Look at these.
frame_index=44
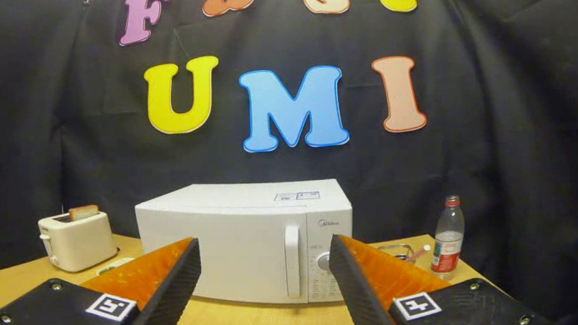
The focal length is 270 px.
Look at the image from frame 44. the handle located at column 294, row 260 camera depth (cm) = 40.8
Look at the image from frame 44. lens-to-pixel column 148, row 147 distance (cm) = 89.8
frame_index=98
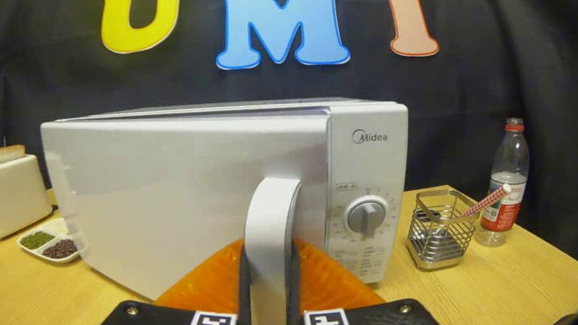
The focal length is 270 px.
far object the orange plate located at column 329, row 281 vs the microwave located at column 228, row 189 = microwave
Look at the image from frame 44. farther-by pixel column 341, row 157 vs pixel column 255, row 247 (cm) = 41.8
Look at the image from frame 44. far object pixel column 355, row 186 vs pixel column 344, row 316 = pixel column 355, row 186
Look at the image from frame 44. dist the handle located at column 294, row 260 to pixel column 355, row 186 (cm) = 48.3
